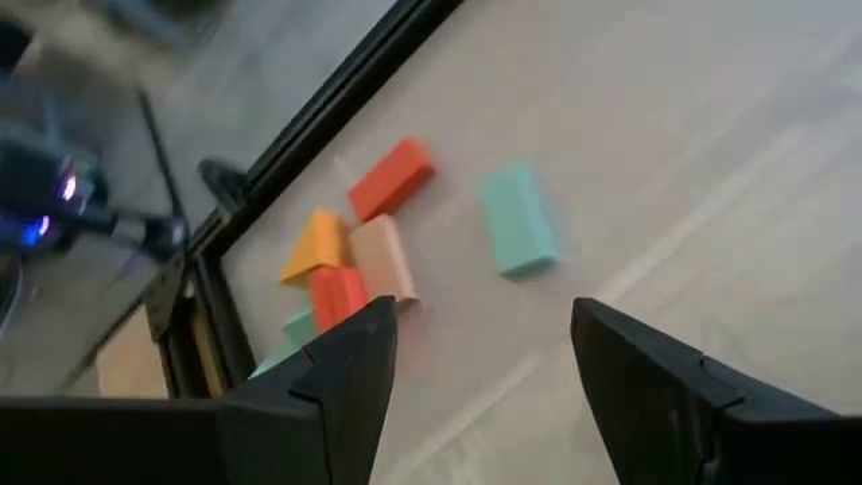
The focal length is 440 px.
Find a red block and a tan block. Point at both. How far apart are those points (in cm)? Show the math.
Red block: pixel (392, 178), depth ≈ 29.7 cm
Tan block: pixel (381, 259), depth ≈ 28.4 cm
Difference in the image plane ≈ 5.5 cm
Depth difference = 29.7 - 28.4 = 1.3 cm
Straight-line distance = sqrt(difference in the image plane^2 + depth difference^2) = sqrt(5.5^2 + 1.3^2) = 5.7 cm
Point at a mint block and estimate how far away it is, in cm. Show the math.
Pixel: (516, 221)
Edge pixels: (498, 170), (533, 273)
Size in pixels = sqrt((533 - 498)^2 + (273 - 170)^2) = 109 px
True size ≈ 6.5 cm
Depth = focal length * true size / size in pixels = 440 * 6.5 / 109 = 26.2 cm
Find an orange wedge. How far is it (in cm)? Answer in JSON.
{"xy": [314, 248], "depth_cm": 30.2}
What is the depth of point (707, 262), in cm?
20.6
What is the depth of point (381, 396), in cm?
9.0
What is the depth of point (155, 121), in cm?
250.3
